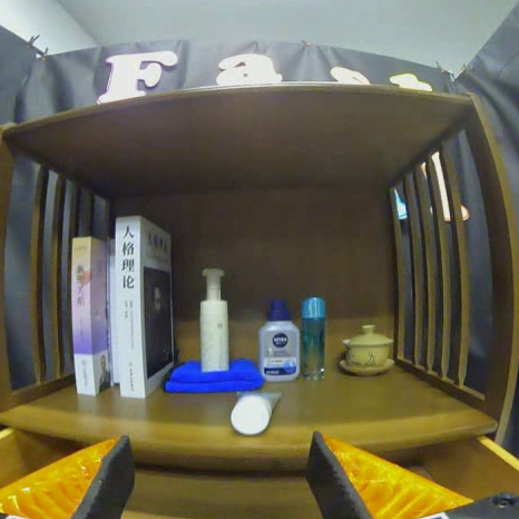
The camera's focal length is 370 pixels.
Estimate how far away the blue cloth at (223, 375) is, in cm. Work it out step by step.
Actual span ≈ 12.1 cm
Edges: (169, 377), (259, 374)
Span in the image = √((259 - 169)² + (377 - 374)²) = 90 px
Depth = focal length · actual span / span in the image = 370 · 12.1 / 90 = 49.7 cm
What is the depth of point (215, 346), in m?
0.530
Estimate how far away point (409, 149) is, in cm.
41.4
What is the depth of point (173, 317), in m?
0.641
